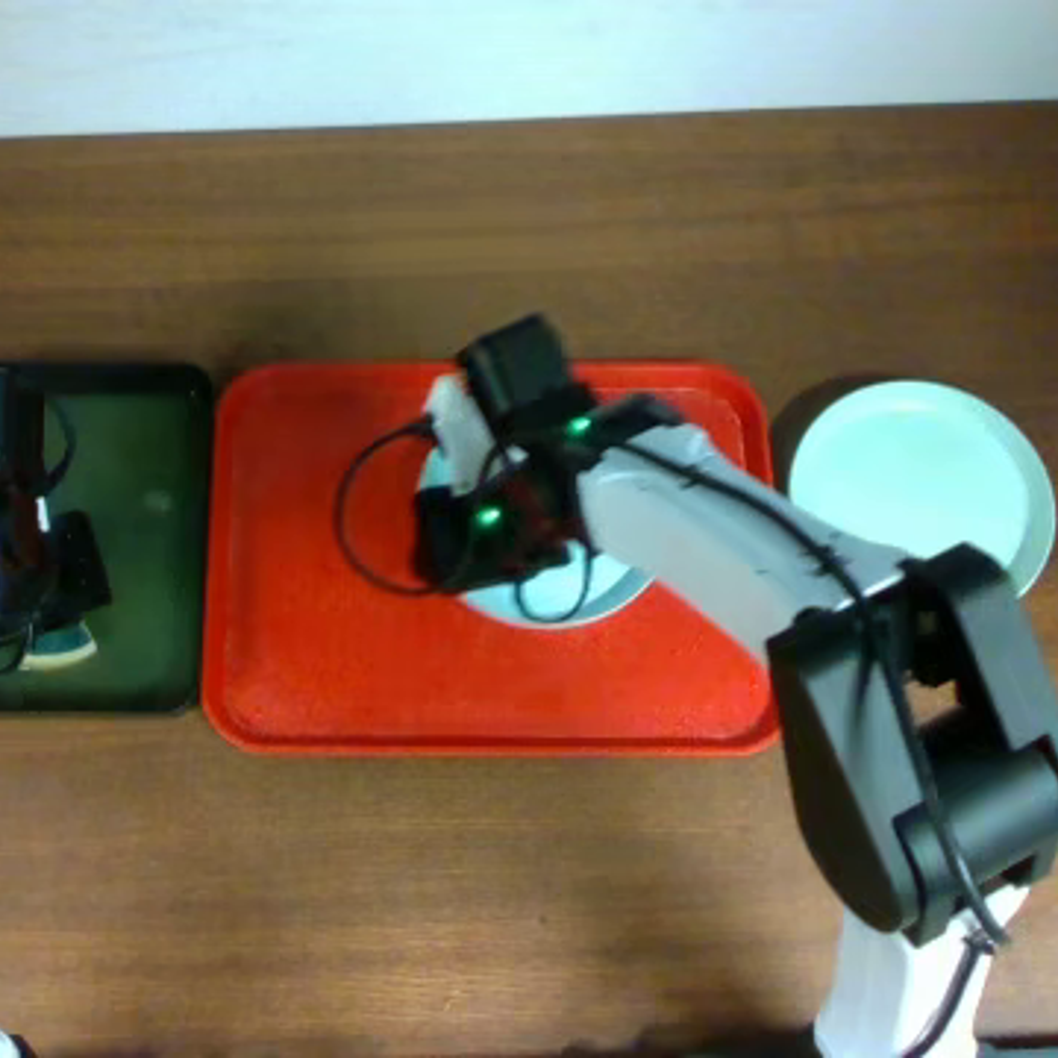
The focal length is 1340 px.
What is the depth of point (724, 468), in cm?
62.0
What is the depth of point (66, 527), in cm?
85.0
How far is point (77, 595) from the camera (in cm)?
84.0
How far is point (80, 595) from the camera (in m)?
0.84
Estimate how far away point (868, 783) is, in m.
0.49
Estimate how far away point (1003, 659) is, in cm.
49.7
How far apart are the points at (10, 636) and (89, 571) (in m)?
0.06
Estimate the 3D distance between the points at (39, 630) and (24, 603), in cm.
5.2
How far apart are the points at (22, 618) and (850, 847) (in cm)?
50.7
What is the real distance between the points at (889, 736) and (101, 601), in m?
0.50
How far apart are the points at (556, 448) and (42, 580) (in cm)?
31.5
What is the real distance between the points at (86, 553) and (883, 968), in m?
0.51
